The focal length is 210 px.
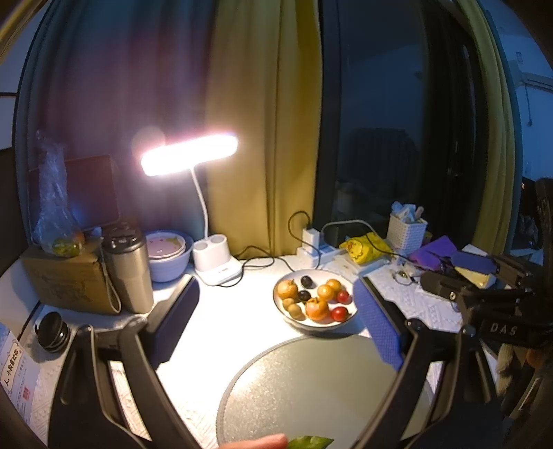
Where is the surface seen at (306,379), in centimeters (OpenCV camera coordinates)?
(4.7, 23.0, 24.8)

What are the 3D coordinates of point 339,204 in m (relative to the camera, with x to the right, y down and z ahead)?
(0.209, -0.059, 0.661)

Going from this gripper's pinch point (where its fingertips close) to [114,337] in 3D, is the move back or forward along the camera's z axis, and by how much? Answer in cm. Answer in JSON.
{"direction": "back", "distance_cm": 7.4}

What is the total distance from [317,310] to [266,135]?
365 millimetres

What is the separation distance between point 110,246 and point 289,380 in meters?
0.346

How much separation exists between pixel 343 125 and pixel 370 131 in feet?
0.383

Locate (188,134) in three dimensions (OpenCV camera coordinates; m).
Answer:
(-0.192, -0.197, 0.415)

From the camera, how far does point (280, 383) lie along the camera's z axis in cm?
24.1

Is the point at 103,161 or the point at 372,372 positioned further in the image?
the point at 103,161

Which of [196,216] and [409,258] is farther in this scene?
[409,258]

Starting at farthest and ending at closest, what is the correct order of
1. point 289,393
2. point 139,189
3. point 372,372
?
1. point 139,189
2. point 372,372
3. point 289,393

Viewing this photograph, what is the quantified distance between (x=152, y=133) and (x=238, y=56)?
9.95 inches

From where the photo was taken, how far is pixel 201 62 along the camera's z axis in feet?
1.159

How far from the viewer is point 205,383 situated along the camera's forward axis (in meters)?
0.230

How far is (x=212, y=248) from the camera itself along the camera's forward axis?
473mm

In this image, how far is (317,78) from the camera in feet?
1.186

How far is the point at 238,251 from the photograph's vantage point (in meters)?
0.563

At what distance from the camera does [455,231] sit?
2.618ft

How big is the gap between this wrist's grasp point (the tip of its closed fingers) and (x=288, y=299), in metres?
0.280

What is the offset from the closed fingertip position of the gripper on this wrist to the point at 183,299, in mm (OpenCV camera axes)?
(-43, 2, -40)

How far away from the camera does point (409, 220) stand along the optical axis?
0.543m

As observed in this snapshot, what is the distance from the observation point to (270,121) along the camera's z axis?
0.423m

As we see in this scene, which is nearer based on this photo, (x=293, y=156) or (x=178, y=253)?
(x=178, y=253)

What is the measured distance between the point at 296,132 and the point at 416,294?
0.478 m

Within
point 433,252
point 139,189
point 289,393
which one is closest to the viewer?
point 289,393

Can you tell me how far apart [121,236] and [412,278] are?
0.655 m

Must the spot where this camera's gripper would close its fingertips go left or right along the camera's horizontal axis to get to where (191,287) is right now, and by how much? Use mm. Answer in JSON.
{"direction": "left", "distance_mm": 43}
